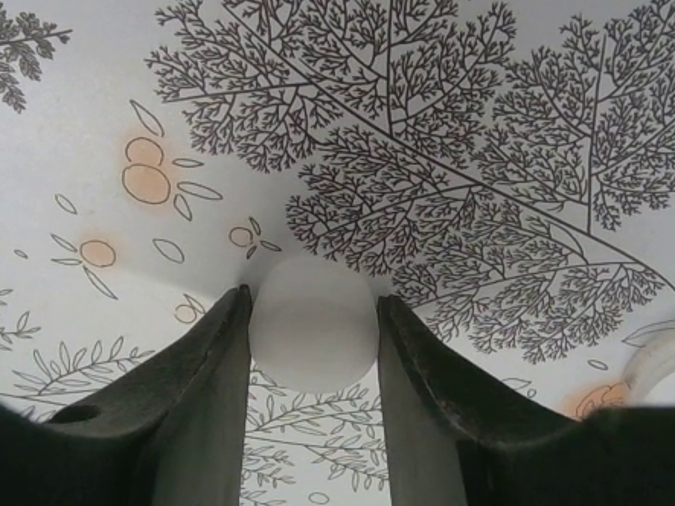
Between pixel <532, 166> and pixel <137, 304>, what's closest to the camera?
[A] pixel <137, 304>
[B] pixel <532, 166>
[B] pixel <532, 166>
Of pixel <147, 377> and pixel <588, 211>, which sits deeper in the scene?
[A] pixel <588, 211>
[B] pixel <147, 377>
[A] pixel <588, 211>
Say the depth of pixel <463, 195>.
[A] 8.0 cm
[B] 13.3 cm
[B] 13.3 cm
